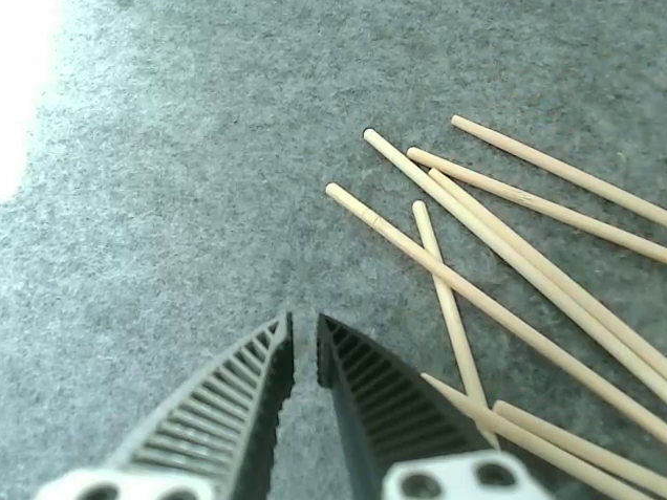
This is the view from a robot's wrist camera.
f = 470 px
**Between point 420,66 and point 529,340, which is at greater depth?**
point 420,66

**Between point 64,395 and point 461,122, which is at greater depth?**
point 461,122

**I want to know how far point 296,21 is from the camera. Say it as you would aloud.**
twenty-five centimetres

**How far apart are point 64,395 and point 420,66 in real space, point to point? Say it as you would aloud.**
twenty-one centimetres

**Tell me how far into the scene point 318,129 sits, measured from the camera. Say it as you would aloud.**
twenty-two centimetres

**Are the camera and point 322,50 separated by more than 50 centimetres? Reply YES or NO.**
NO

